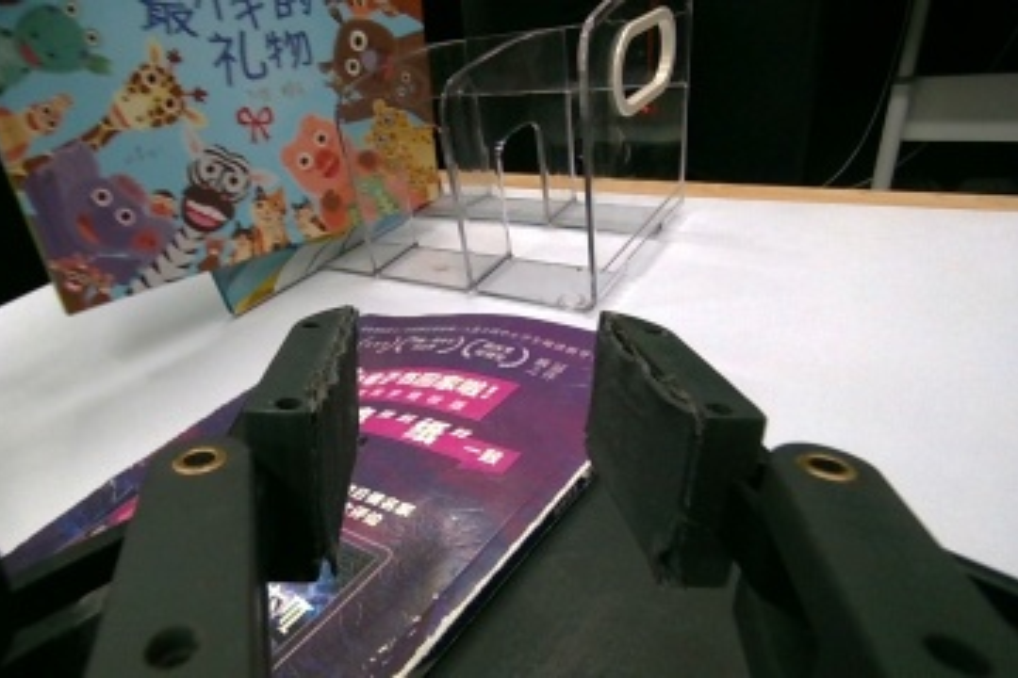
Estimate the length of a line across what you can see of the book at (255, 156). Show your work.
True size ≈ 26.8 cm
Endpoints: (1, 156), (431, 156)
Apparent size = 431 − 1 = 430 px
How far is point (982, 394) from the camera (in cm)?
23.3
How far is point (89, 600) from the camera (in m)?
0.067
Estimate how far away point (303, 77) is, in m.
0.393
